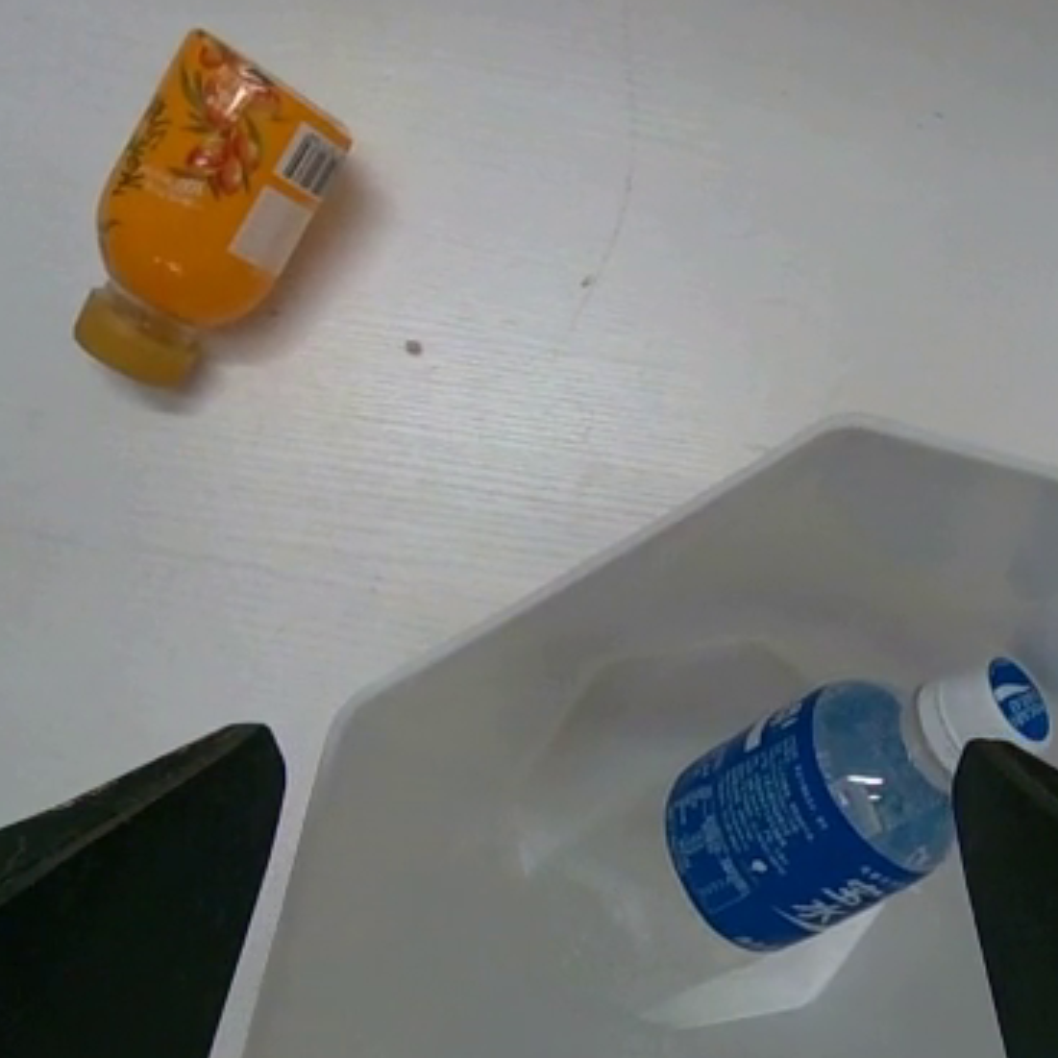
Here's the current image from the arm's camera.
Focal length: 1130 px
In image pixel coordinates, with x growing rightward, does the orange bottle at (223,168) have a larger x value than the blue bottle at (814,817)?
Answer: no
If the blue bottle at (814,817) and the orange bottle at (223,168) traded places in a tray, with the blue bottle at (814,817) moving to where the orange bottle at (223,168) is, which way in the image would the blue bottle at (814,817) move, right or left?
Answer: left
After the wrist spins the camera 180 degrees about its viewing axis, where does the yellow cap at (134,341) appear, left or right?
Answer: right
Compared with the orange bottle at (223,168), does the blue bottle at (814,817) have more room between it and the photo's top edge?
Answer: yes
